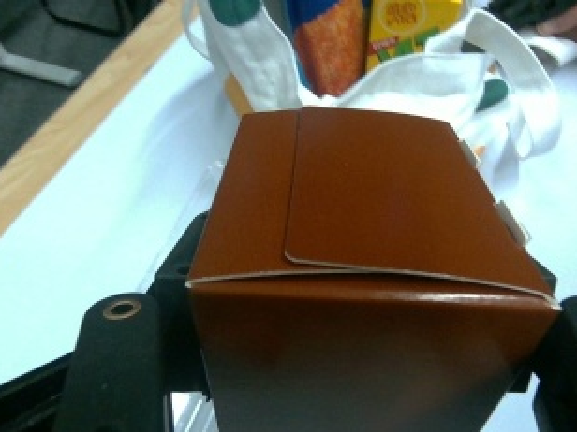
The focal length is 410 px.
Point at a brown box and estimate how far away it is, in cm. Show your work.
Location: (375, 307)
Edge pixels: (190, 279), (540, 276)
Apparent span = sqrt((540 - 190)^2 + (279 - 276)^2) = 350 px
Actual span ≈ 5.8 cm
Distance from the camera = focal length * actual span / apparent span = 410 * 5.8 / 350 = 6.8 cm
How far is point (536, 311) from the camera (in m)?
0.065
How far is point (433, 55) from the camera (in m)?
0.268
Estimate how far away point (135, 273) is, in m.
0.304
